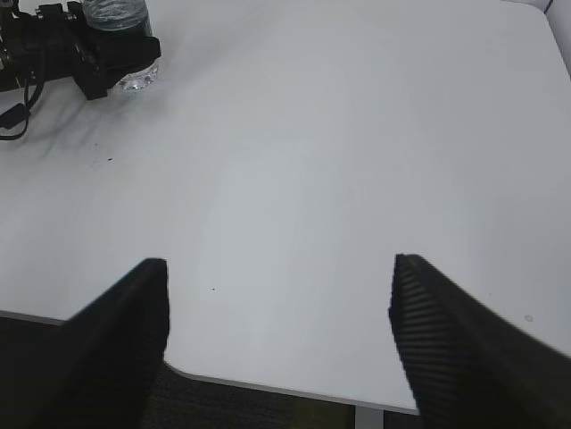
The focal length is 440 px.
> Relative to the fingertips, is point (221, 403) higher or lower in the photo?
Point (221, 403) is lower in the photo.
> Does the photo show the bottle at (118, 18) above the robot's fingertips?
Yes.
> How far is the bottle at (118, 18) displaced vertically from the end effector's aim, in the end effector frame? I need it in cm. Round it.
In the gripper frame, the bottle at (118, 18)'s up/down displacement from the approach line is 5 cm up.
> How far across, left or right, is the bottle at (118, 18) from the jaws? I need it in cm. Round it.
The lateral offset of the bottle at (118, 18) from the gripper fingertips is 15 cm left.
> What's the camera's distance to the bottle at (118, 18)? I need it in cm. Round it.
The distance from the camera to the bottle at (118, 18) is 43 cm.
